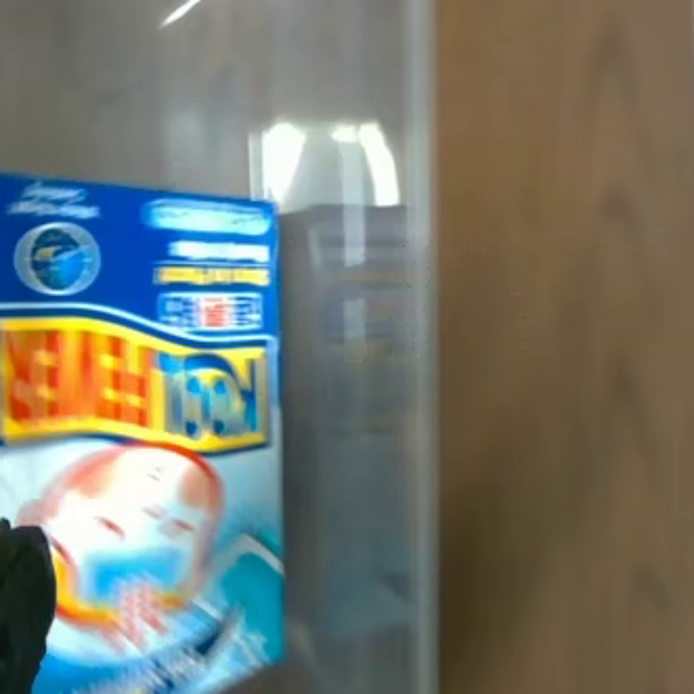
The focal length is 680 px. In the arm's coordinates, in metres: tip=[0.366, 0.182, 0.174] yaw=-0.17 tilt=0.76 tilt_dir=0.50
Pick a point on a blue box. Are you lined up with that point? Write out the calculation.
Blue box: pixel (107, 443)
Spot straight below the gripper: (114, 453)
Gap right in the picture ~ -0.003 m
Gap up in the picture ~ 0.004 m
Picture right, in the arm's axes = (cos(yaw), sin(yaw)) = (cos(-0.17), sin(-0.17)) = (0.986, -0.169)
Picture up, in the arm's axes = (-sin(yaw), cos(yaw)) = (0.169, 0.986)
Move = gap right * picture right + gap up * picture up = -0.003 * (0.986, -0.169) + 0.004 * (0.169, 0.986) = (-0.002, 0.004) m
New position = tip + move = (0.366, 0.182) + (-0.002, 0.004) = (0.364, 0.186) m
Distance to move = sqrt((-0.002)**2 + 0.004**2) = 0.004 m
Lined up (within 0.02 m)? 0.004 < 0.02, so yes
